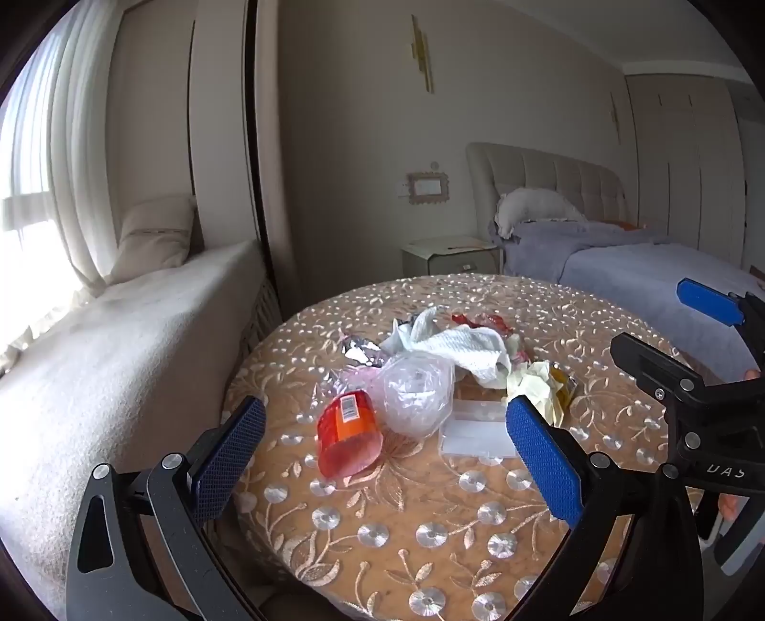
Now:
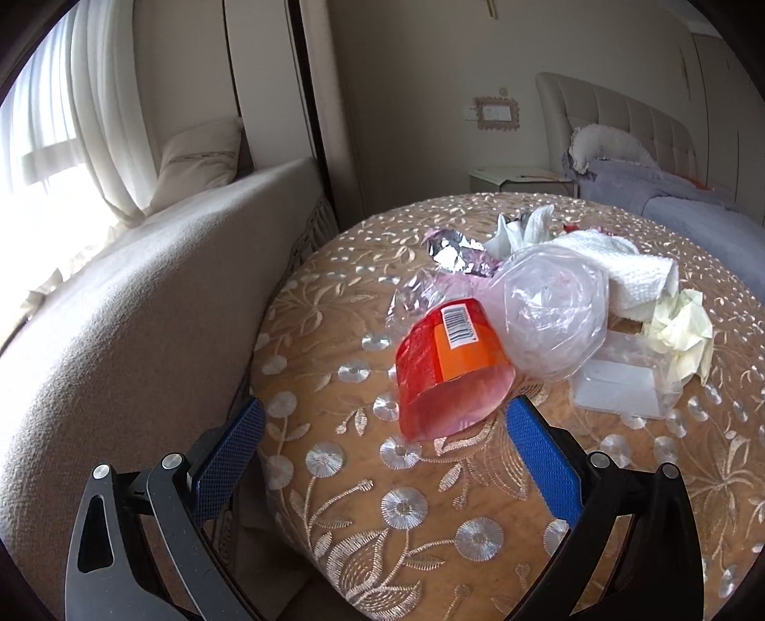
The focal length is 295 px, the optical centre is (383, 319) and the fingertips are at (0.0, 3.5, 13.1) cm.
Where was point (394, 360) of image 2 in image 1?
[316, 429]
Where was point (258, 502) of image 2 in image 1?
[233, 529]
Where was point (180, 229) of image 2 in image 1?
[160, 327]
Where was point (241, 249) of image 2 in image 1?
[205, 345]
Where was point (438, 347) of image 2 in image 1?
[337, 421]
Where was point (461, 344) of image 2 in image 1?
[349, 419]
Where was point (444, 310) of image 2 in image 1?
[342, 399]
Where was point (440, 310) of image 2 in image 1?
[339, 399]
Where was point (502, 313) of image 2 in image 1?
[383, 397]
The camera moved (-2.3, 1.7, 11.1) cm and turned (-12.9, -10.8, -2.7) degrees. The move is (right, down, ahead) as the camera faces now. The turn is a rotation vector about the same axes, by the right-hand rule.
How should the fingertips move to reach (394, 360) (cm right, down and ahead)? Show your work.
Match in image 1: (316, 429)
Lens distortion: too large to triangulate
Depth by eye ≈ 22.0 cm
Right of the camera = (x − centre x) × depth ÷ focal length = (394 − 383) × 22.0 ÷ 295 = 0.8 cm
Down from the camera = (y − centre y) × depth ÷ focal length = (360 − 319) × 22.0 ÷ 295 = 3.1 cm
Offset = (right, down, depth) − fingertips = (0.8, 3.1, 22.0) − (0.0, 3.5, 13.1) = (0.8, -0.4, 8.9) cm
Between the fingers? no
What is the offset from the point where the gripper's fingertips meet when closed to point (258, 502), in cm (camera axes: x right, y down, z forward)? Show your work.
Match in image 1: (233, 529)
Lens distortion: too large to triangulate
Depth by eye ≈ 13.8 cm
Right of the camera ≈ -7.4 cm
Down from the camera ≈ 10.8 cm
Offset = (right, down, depth) − fingertips = (-7.4, 10.8, 13.8) − (0.0, 3.5, 13.1) = (-7.4, 7.3, 0.7) cm
Between the fingers? no
